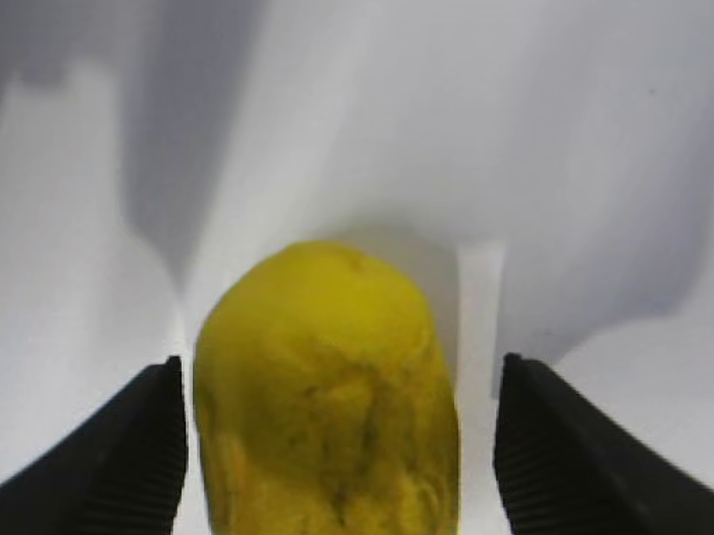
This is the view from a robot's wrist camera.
the bumpy skin at 329,437 depth estimate - 10.6 cm
farther item, the point at 73,271 vs the point at 308,335 - the point at 73,271
the point at 224,31 camera distance - 13.1 cm
